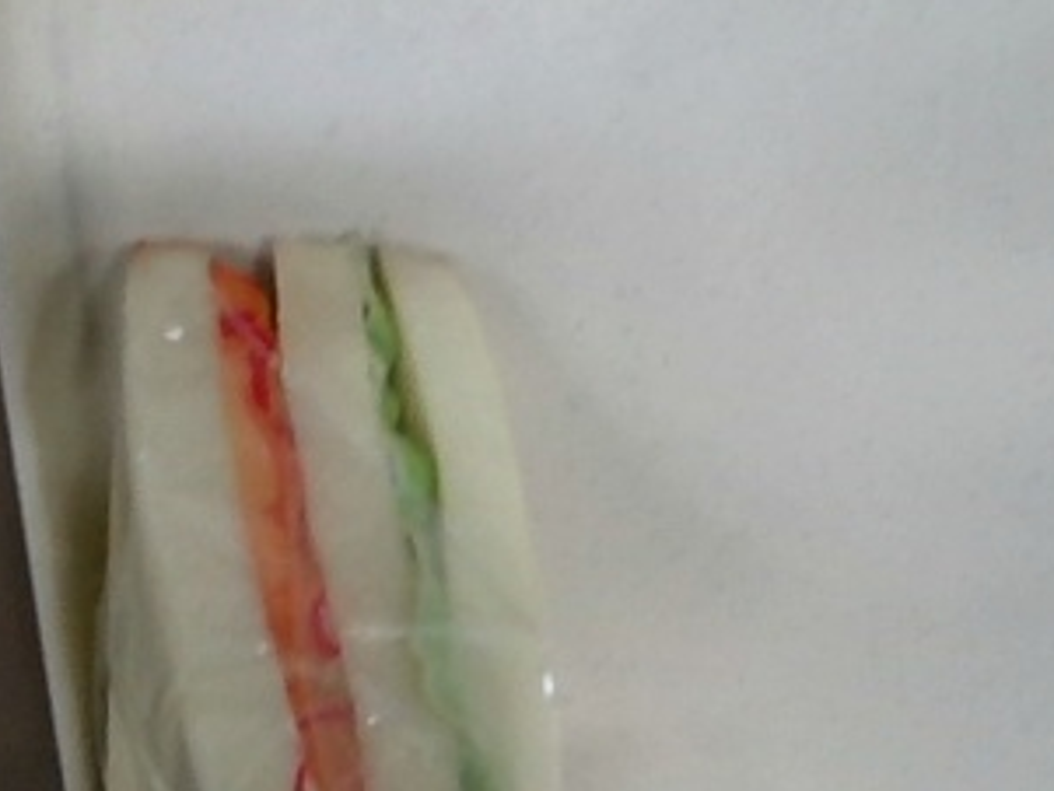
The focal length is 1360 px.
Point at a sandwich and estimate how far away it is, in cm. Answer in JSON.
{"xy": [327, 789], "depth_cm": 14.6}
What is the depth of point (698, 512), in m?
0.218
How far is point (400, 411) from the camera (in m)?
0.172
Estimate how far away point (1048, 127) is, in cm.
20.9
